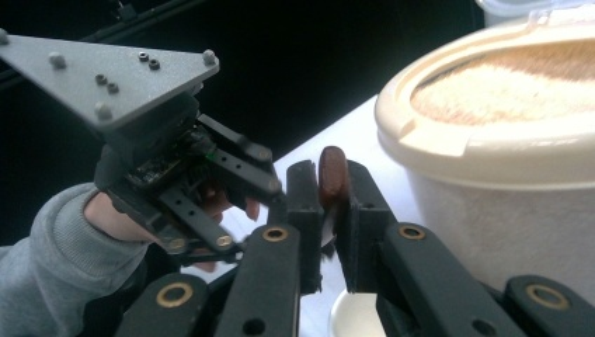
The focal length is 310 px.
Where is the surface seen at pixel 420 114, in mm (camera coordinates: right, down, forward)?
(80, -35, 196)

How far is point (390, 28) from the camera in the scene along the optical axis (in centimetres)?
142.7

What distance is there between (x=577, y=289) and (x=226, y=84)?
1130mm

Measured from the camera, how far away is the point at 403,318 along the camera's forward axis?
6.6 cm

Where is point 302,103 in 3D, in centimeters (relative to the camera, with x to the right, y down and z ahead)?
(2.4, -28.3, 133.7)

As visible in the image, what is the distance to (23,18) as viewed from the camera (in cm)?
82.6

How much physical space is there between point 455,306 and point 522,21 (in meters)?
0.277

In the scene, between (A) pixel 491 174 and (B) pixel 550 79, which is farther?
(B) pixel 550 79

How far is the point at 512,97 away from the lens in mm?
197

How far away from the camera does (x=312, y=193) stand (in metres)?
0.086

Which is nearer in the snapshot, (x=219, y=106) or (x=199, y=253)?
(x=199, y=253)

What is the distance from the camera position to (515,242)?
0.170 meters

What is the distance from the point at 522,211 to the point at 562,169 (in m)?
0.036

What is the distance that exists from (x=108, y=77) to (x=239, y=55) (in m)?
1.069

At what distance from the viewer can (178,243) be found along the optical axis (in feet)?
0.493

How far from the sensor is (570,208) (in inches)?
5.64

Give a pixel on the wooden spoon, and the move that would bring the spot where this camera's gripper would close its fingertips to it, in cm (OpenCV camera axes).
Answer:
(334,173), offset (0.3, -0.5, -2.0)

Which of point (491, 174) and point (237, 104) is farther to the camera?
point (237, 104)
